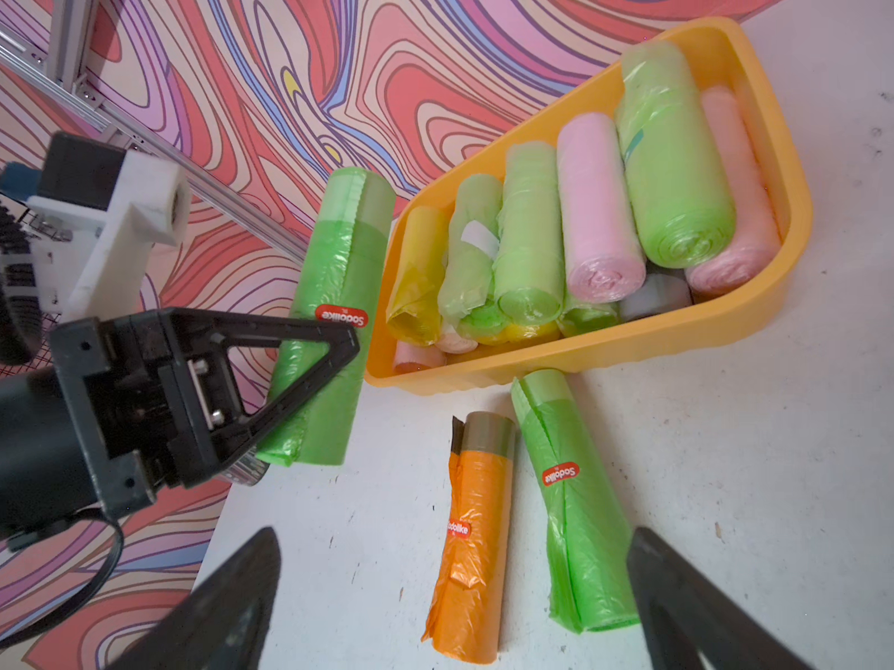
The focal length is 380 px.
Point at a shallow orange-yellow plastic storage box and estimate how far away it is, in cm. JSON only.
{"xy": [718, 322], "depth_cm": 19.8}
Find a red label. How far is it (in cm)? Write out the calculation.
Location: (342, 315)
Edges: (316, 309), (368, 320)
Size in pixels = √((368 − 316)² + (320 − 309)²) = 53 px
Real size ≈ 2.6 cm
Distance = focal length × real size / size in pixels = 380 × 2.6 / 53 = 18.6 cm
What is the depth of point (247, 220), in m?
0.769
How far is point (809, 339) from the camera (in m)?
0.218
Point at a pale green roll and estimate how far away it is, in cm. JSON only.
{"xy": [528, 268], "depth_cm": 25.9}
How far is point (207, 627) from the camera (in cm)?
6.6
